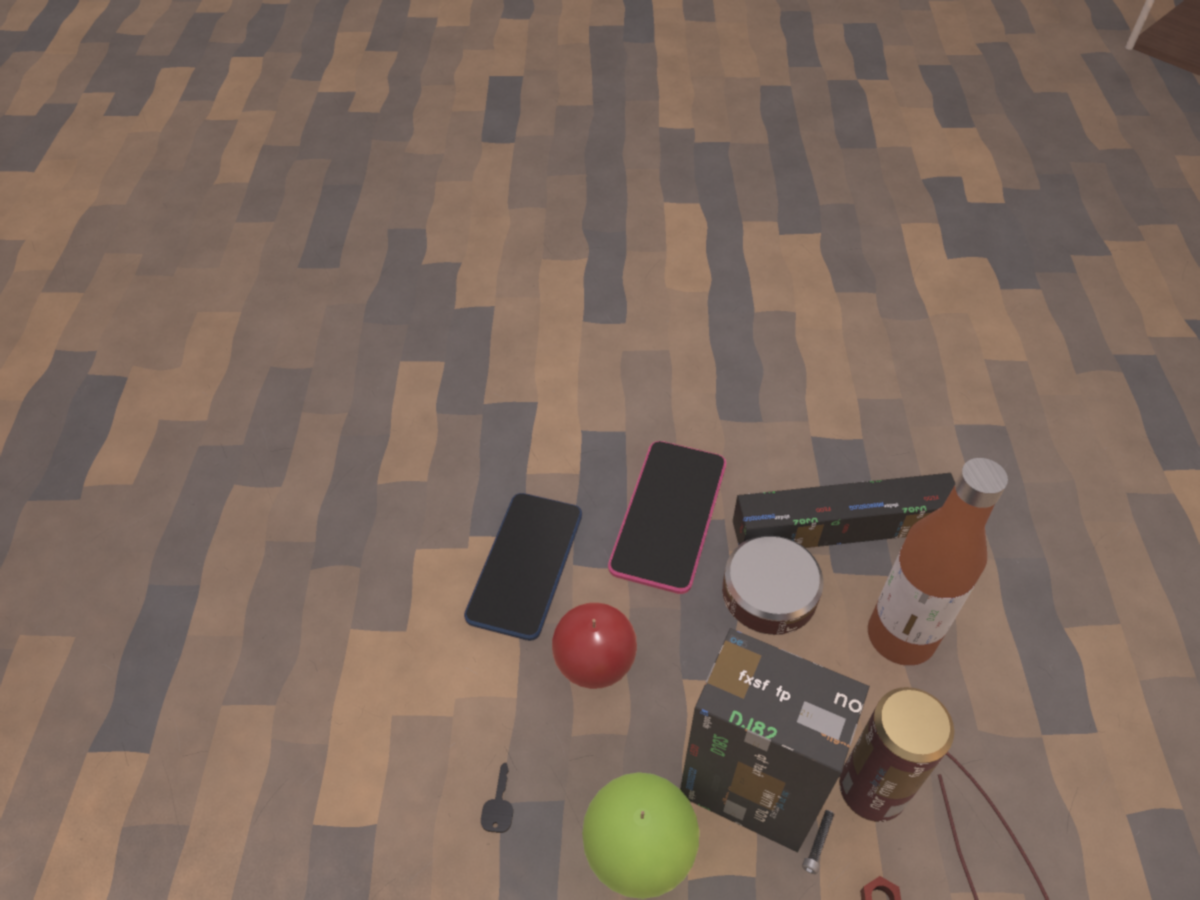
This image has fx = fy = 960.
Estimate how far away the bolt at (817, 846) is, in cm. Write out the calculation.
True size: about 4.8 cm
Edges: (809, 871), (829, 810)
Size in the image = sqrt((829 - 809)^2 + (871 - 810)^2) = 64 px
Distance from the camera = focal length * true size / size in the image = 960 * 4.8 / 64 = 72.0 cm
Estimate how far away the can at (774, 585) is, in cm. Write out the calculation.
True size: about 8.2 cm
Edges: (725, 569), (818, 600)
Size in the image = sqrt((818 - 725)^2 + (600 - 569)^2) = 98 px
Distance from the camera = focal length * true size / size in the image = 960 * 8.2 / 98 = 80.3 cm
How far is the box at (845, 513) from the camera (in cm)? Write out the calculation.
True size: about 5.5 cm
Edges: (842, 484), (848, 543)
Size in the image = sqrt((848 - 842)^2 + (543 - 484)^2) = 59 px
Distance from the camera = focal length * true size / size in the image = 960 * 5.5 / 59 = 89.5 cm
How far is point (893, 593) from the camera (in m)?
0.763
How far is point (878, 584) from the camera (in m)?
0.864
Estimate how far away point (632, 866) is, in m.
0.653
